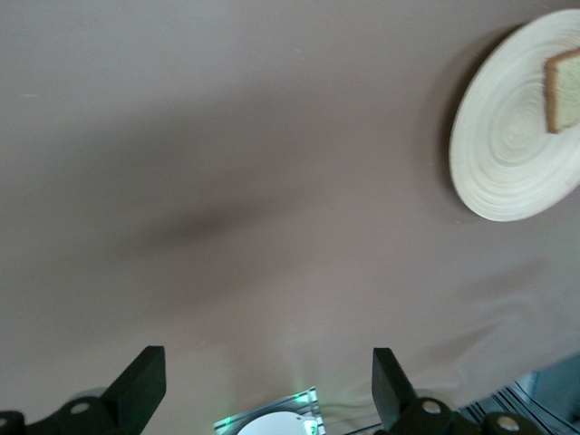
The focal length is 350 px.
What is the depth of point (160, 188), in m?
0.42
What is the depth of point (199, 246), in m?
0.47
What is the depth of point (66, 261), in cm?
42.1
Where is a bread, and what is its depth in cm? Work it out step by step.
Location: (563, 67)
Endpoints: (562, 53), (562, 130)
Size in the image = 130 − 53 = 77 px
Real size ≈ 10.9 cm
Depth = focal length × real size / size in the image = 350 × 10.9 / 77 = 49.5 cm
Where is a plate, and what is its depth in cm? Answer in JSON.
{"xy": [514, 169], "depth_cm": 54.7}
